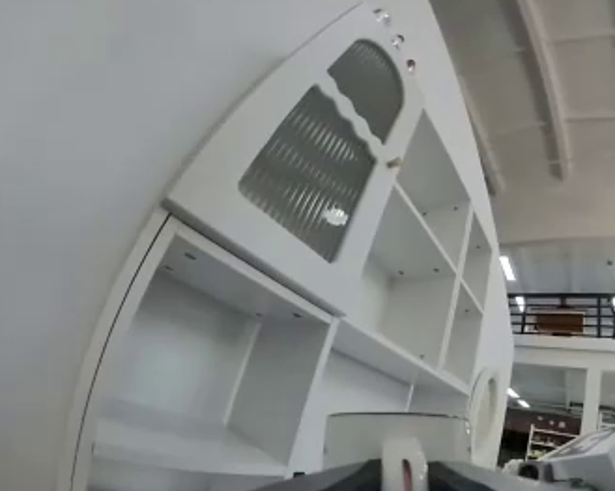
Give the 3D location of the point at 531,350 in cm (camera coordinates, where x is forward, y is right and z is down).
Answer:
(341.0, 365.0, 159.9)

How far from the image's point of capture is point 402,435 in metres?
0.087

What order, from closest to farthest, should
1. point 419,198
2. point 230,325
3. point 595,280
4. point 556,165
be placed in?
point 230,325 → point 419,198 → point 595,280 → point 556,165

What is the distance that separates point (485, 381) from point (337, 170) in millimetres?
1734

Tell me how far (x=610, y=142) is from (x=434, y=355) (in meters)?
6.535

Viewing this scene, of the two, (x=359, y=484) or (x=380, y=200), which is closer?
(x=359, y=484)

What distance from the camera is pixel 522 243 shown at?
4.751 metres

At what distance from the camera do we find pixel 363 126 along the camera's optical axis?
53.8cm

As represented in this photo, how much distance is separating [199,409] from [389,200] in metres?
0.605

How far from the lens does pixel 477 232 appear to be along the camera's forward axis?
3.249ft

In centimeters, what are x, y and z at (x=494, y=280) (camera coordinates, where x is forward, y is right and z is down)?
(182.8, 140.8, 21.5)

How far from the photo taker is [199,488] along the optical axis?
17.89 inches

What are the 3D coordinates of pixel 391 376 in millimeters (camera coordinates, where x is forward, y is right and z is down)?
(892, 282, 461)

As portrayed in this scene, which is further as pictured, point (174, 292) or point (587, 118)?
point (587, 118)

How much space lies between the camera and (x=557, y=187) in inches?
186.12

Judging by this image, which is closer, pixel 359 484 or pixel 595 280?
pixel 359 484

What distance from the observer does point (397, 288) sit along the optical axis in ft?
2.983

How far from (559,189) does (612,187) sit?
3.770ft

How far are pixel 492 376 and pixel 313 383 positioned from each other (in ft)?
5.941

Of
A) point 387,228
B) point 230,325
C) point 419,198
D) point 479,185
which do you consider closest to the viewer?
point 230,325

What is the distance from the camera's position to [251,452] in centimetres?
36.9

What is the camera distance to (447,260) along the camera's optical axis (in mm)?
737
